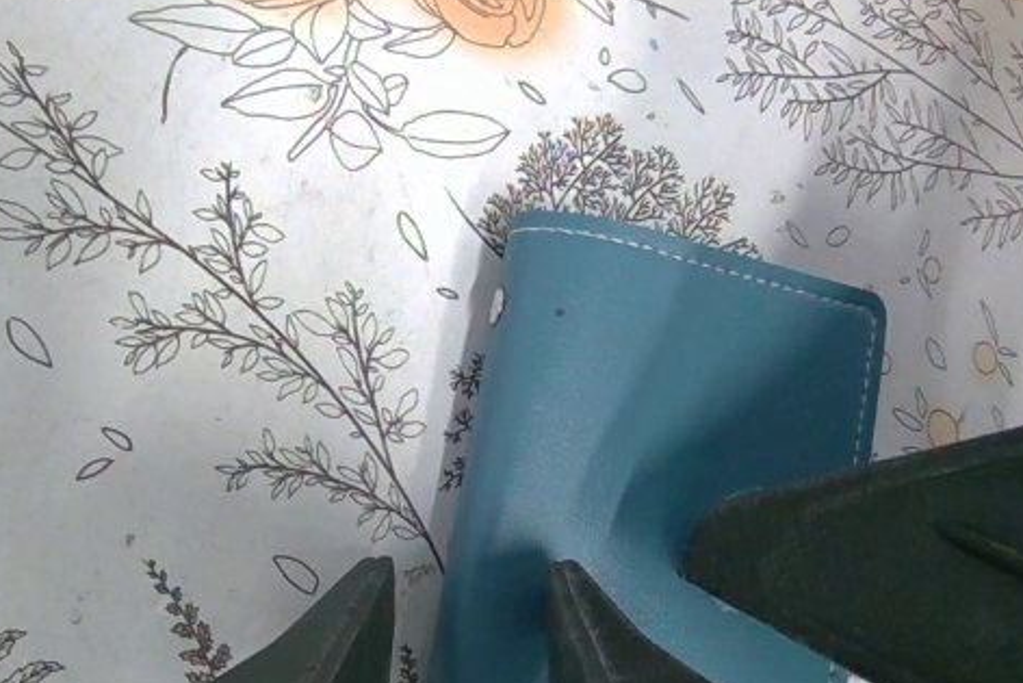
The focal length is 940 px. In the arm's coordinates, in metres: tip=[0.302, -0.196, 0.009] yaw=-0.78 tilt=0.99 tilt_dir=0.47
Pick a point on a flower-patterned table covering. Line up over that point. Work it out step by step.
Flower-patterned table covering: pixel (35, 204)
Spot straight below the gripper: (469, 580)
Gap right in the image ~ -0.064 m
Gap up in the image ~ 0.055 m
Image right, in the arm's axes = (cos(yaw), sin(yaw)) = (cos(-0.78), sin(-0.78)) = (0.711, -0.703)
Image up, in the arm's axes = (-sin(yaw), cos(yaw)) = (0.703, 0.711)
Move = gap right * image right + gap up * image up = -0.064 * (0.711, -0.703) + 0.055 * (0.703, 0.711) = (-0.007, 0.084) m
Target = tip + move = (0.302, -0.196) + (-0.007, 0.084) = (0.295, -0.112) m
Distance to move = sqrt((-0.007)**2 + 0.084**2) = 0.084 m
Lined up before moving (within 0.02 m)? 0.084 >= 0.02, so no
